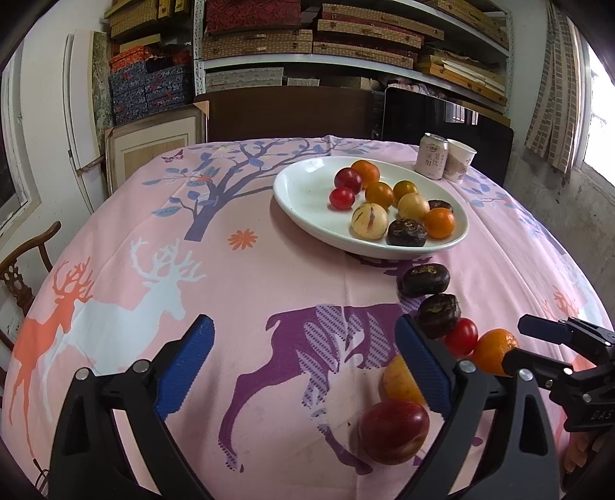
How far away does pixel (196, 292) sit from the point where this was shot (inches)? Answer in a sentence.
The z-distance from the camera to pixel (196, 292) is 7.6 inches.
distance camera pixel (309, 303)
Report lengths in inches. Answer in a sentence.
In camera coordinates, pixel (309, 303) has a depth of 7.5 inches.
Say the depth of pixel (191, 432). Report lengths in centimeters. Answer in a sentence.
The z-distance from the camera to pixel (191, 432) is 10.4 centimeters.
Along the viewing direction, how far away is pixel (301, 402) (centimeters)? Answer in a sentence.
Pixel (301, 402) sits 12.9 centimeters from the camera.
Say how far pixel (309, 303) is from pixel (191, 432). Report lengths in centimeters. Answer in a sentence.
Going straight from pixel (309, 303) to pixel (191, 432) covers 13.5 centimeters.
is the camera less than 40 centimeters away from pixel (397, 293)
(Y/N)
Y
